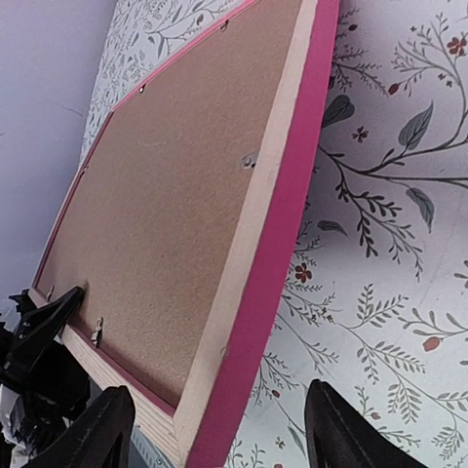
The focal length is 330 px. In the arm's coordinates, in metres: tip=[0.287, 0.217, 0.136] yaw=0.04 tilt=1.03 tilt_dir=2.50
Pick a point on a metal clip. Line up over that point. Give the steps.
Metal clip: at (97, 335)
Spot straight below the gripper: (241, 394)
Gap right in the picture ≈ -0.133 m
Gap up in the picture ≈ 0.000 m
Picture right, in the arm's axes = (cos(yaw), sin(yaw)) = (cos(0.04), sin(0.04)) = (0.999, 0.040)
Picture up, in the arm's axes = (-sin(yaw), cos(yaw)) = (-0.040, 0.999)
Move = gap right × picture right + gap up × picture up = -0.133 × (0.999, 0.040) + 0.000 × (-0.040, 0.999) = (-0.133, -0.005) m
Target = tip + move = (0.287, 0.217) + (-0.133, -0.005) = (0.154, 0.212) m
Distance to move = √((-0.133)² + (-0.005)²) = 0.133 m
Lined up before moving (within 0.02 m)? 0.133 ≥ 0.02, so no
